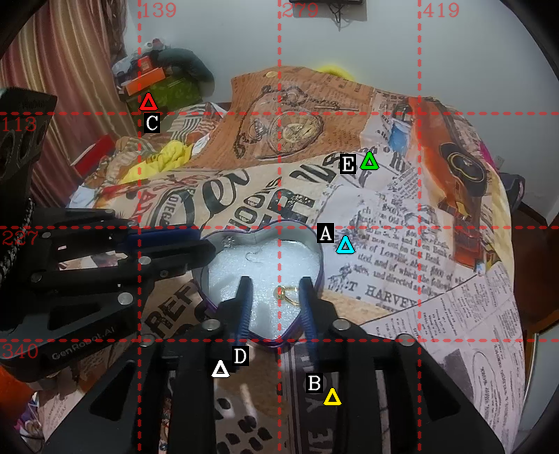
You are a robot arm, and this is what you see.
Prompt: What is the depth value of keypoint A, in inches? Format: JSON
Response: {"estimate_in": 7.4}

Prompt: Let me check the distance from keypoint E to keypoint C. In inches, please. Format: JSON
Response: {"estimate_in": 60.0}

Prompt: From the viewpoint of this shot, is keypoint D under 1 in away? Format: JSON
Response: {"estimate": false}

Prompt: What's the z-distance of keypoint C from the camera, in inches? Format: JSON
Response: {"estimate_in": 44.0}

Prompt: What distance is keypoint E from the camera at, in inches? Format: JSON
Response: {"estimate_in": 10.9}

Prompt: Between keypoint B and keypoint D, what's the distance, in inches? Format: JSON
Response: {"estimate_in": 3.7}

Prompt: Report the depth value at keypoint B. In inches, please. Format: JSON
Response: {"estimate_in": 4.2}

